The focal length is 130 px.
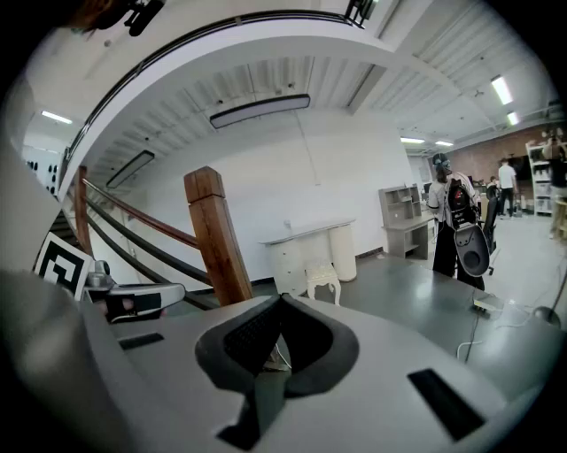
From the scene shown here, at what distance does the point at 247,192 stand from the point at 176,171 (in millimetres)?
1304

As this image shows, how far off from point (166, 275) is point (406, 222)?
408.9cm

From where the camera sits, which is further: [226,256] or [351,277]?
[351,277]

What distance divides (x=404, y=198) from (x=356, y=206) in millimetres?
863

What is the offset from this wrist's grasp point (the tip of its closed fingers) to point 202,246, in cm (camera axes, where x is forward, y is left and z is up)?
(46.0, 37.2, -3.4)

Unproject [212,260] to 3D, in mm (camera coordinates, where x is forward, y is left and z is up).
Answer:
(574, 334, -153)

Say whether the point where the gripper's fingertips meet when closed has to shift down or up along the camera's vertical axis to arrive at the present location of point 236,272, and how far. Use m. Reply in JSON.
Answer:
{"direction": "down", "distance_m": 0.161}

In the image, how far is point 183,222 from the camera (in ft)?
5.929

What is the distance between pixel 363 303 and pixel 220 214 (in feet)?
4.462

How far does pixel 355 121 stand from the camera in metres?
1.698

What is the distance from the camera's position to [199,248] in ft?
1.861

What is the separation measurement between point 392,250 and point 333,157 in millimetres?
1704

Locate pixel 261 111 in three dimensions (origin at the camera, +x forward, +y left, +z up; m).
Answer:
(1.228, 0.248, 1.321)

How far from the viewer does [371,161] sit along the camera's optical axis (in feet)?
5.793

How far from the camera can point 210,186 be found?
54.0 cm

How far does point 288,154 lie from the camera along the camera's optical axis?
175.0 cm

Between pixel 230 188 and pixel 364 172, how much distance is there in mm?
2009

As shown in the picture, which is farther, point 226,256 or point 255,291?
point 255,291

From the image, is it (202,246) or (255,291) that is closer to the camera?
(202,246)

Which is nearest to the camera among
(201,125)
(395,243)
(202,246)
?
(202,246)

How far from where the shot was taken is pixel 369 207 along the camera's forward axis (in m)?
1.836

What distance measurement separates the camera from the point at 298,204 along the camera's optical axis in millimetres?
1813

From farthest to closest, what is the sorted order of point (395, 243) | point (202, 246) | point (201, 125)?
1. point (395, 243)
2. point (201, 125)
3. point (202, 246)

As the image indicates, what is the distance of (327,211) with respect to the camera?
1.829 m

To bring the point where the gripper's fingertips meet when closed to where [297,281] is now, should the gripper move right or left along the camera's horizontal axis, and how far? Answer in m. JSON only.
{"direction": "right", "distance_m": 0.156}

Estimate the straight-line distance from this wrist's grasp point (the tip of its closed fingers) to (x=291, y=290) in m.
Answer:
1.441

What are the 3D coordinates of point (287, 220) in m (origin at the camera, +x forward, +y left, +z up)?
(1.621, -0.047, 0.087)
